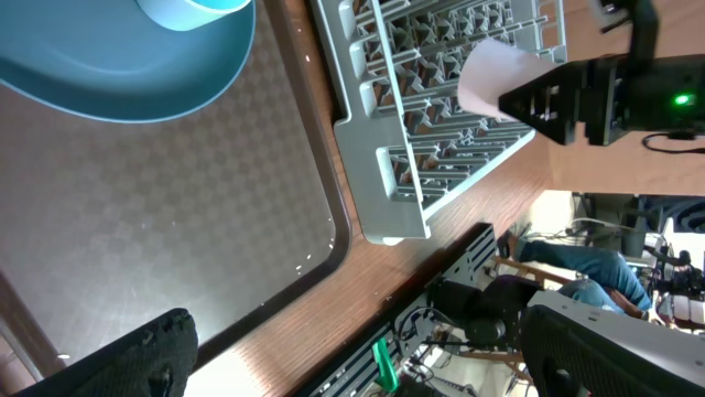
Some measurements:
Prompt: Quick sanity check: is the blue plate at column 91, row 60 closer than 200 millimeters to the end effector tips? Format: JSON
Response: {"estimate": false}

